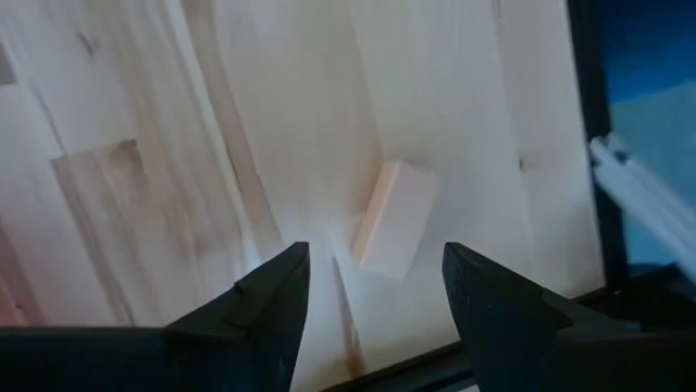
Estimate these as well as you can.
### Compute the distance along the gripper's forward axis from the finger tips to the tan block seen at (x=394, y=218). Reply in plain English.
The tan block seen at (x=394, y=218) lies ahead of the gripper tips, along the gripper axis, by 0.111 metres.

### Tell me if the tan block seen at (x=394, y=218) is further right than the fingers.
yes

